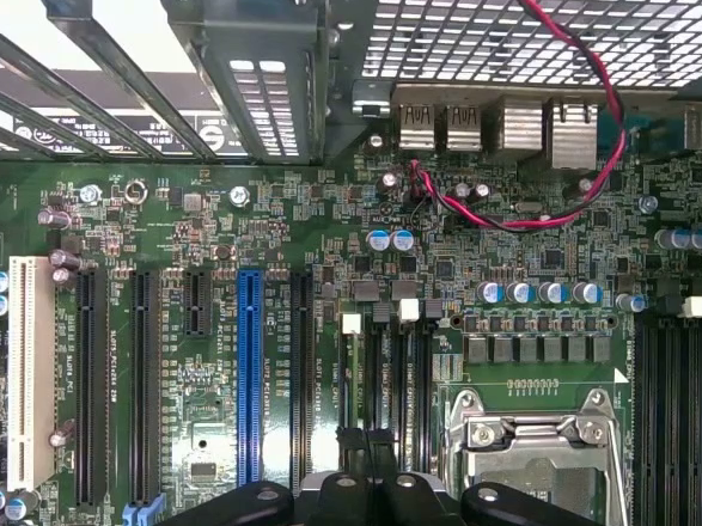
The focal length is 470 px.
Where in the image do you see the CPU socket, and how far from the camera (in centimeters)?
(537, 444), 19.0 centimeters

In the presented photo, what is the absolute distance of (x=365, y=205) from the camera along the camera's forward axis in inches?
7.64

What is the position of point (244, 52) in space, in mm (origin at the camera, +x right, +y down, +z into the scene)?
(-21, -41, 92)

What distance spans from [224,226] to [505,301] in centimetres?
12.0

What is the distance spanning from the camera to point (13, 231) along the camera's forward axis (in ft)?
0.602

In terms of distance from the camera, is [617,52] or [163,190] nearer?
[617,52]

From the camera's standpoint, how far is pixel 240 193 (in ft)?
0.625

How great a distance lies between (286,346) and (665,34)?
0.159 m

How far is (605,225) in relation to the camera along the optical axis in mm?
200

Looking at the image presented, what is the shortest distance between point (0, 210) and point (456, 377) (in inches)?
7.70

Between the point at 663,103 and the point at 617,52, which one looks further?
the point at 663,103

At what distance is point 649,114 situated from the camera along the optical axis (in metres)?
0.183

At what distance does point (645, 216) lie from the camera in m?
0.203

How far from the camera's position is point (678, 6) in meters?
0.113

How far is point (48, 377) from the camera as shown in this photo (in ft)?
0.585

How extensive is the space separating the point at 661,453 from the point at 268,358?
172 mm

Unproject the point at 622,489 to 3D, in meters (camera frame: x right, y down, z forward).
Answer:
(0.113, 0.095, 0.195)
